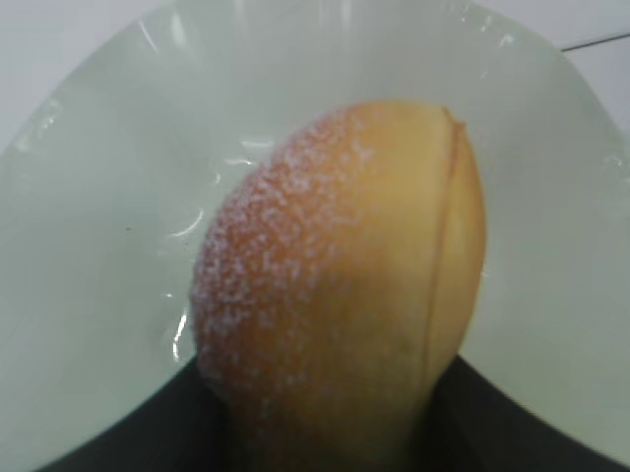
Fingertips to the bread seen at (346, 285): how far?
1.7 inches

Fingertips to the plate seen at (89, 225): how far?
4.0 inches

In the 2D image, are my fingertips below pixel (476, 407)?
no

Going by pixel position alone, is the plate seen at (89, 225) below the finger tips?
no

